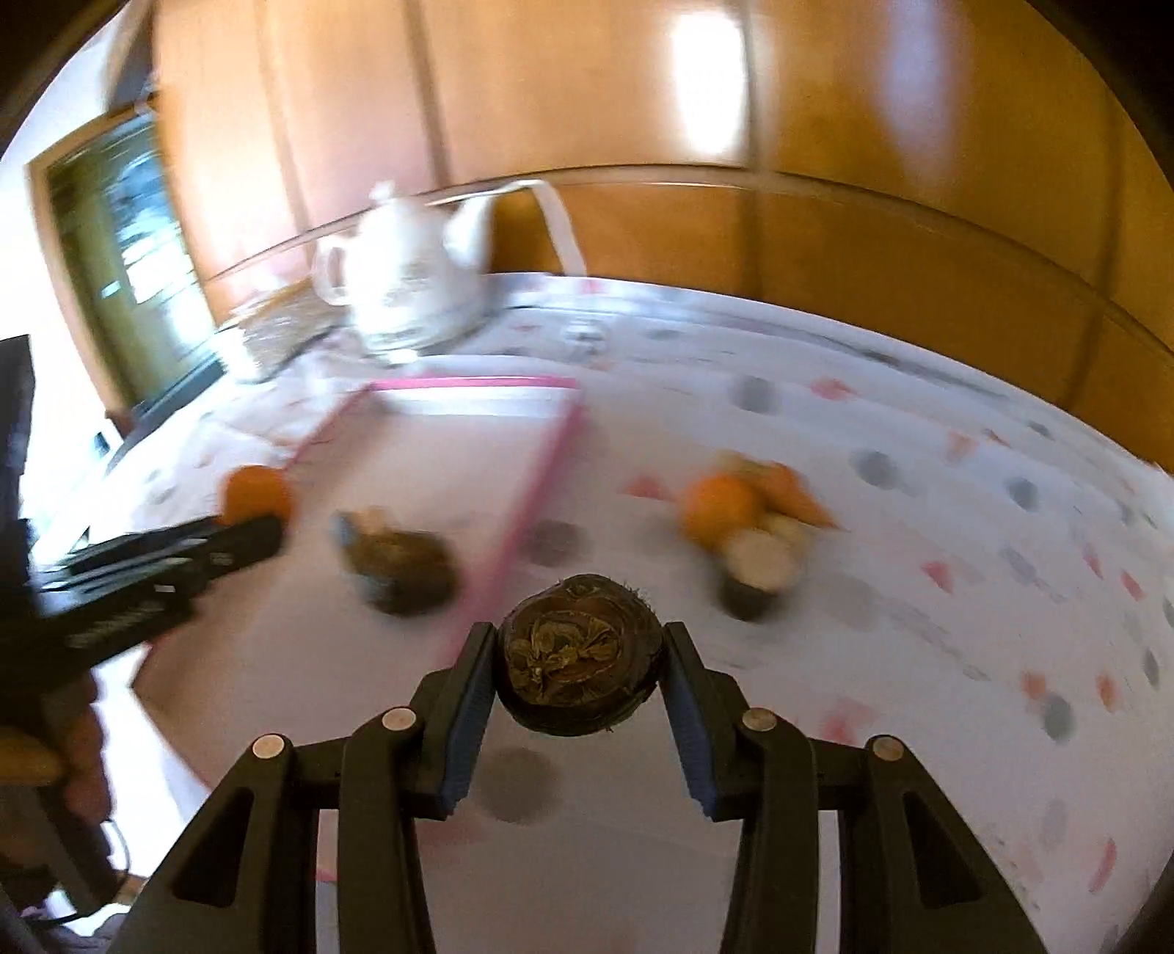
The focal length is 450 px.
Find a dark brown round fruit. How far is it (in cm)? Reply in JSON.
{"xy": [580, 665], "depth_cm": 9.6}
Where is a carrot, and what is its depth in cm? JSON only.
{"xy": [800, 496], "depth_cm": 20.2}
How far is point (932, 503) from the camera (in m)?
0.223
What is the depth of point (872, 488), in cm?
23.7
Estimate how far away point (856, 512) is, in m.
0.226
